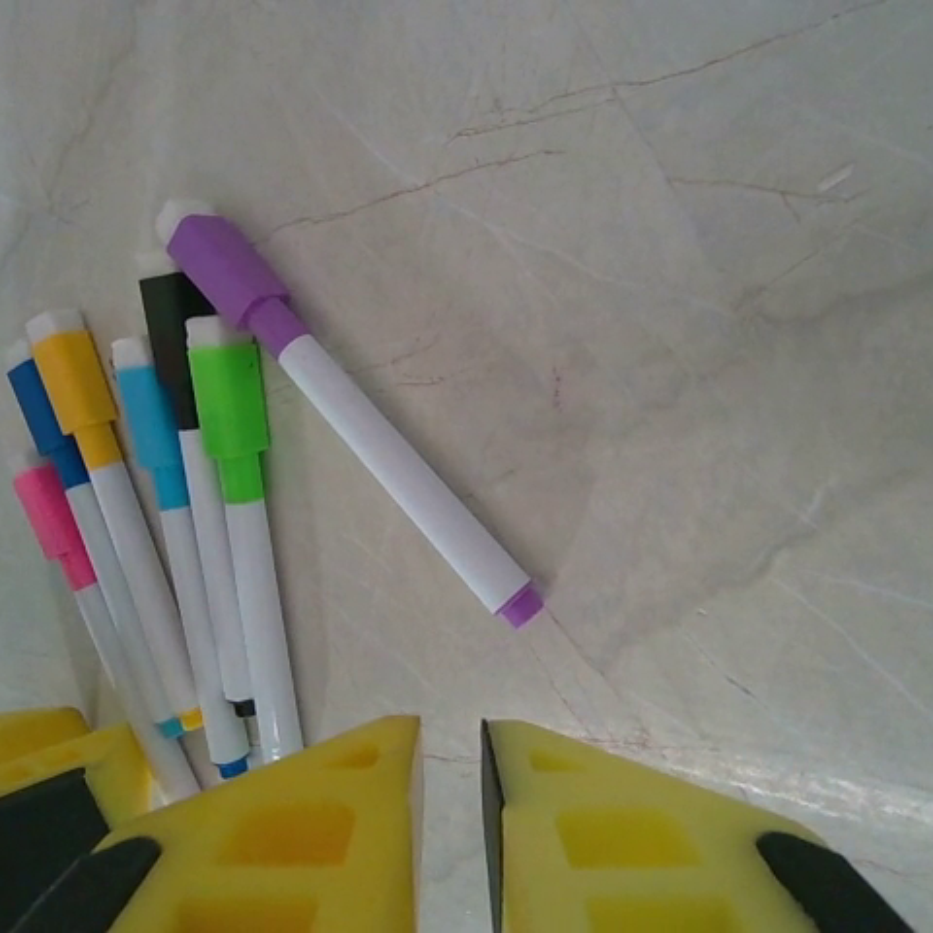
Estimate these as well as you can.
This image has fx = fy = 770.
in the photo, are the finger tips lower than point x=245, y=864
no
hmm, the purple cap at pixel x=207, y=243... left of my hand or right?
left
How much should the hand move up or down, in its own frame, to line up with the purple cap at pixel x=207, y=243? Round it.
up 4 centimeters
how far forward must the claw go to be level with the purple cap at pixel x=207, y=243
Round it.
9 centimeters
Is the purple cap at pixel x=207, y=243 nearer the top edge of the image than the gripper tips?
yes
